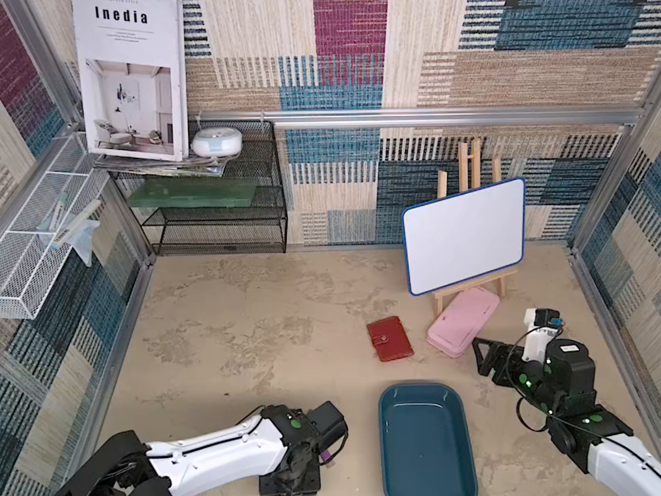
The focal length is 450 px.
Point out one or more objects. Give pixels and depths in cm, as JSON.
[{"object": "blue framed whiteboard", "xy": [471, 235], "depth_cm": 95.7}, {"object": "black wire shelf", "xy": [259, 228], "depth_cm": 121.6}, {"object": "green board on shelf", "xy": [151, 192], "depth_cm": 101.8}, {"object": "red leather wallet", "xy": [392, 341], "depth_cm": 103.1}, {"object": "Inedia magazine", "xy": [135, 103], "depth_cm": 81.0}, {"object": "white round device", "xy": [207, 142], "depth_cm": 87.9}]
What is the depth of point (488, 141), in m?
1.04
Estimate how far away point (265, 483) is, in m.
0.74
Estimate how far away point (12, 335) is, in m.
0.78
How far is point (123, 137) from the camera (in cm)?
83.0
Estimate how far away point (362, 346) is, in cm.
103.5
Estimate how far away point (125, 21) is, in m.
0.76
